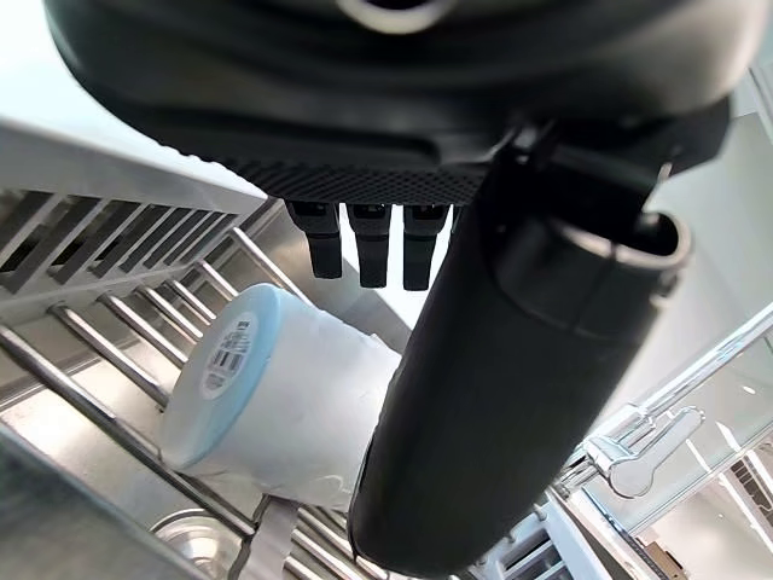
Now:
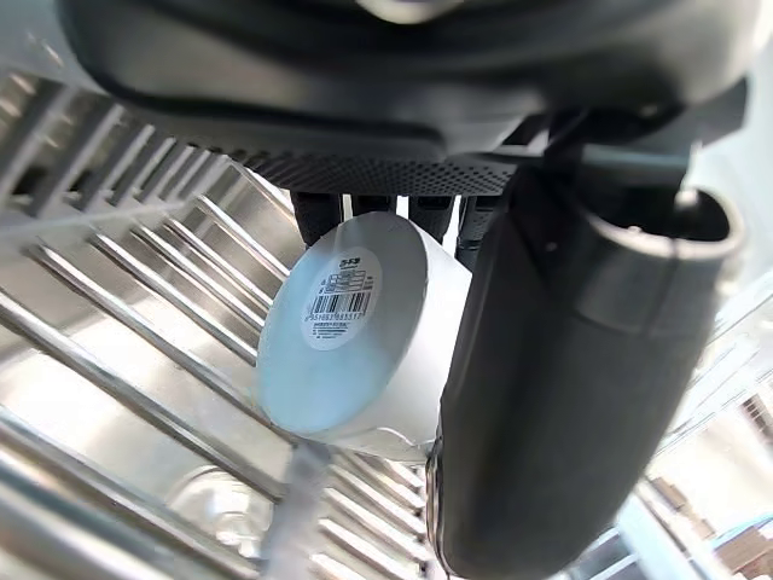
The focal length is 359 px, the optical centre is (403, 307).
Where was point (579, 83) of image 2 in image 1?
on the gripper
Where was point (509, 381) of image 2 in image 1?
on the gripper
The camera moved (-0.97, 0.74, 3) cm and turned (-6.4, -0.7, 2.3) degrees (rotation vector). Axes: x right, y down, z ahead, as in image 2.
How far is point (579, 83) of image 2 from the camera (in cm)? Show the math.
Same point in image 1: it moves with the camera, so can't triangulate
Depth: about 4.2 cm
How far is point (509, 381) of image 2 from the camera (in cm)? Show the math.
Same point in image 1: it moves with the camera, so can't triangulate
Depth: about 5.0 cm
